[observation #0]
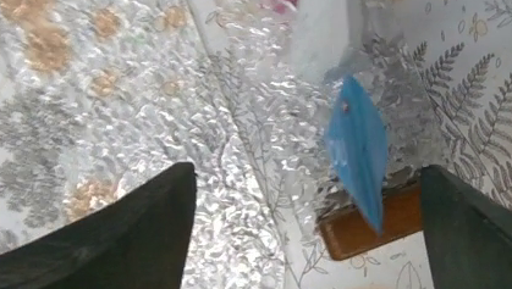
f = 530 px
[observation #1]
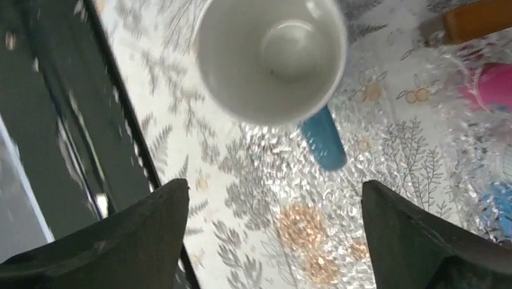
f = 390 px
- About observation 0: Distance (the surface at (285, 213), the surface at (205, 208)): 4.7 cm
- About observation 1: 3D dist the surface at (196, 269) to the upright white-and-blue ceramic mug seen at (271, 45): 21.1 cm
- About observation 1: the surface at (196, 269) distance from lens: 36.2 cm
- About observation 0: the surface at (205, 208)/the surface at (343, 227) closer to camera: the surface at (343, 227)
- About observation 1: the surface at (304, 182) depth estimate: 32.1 cm
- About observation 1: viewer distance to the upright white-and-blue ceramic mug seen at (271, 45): 30.3 cm
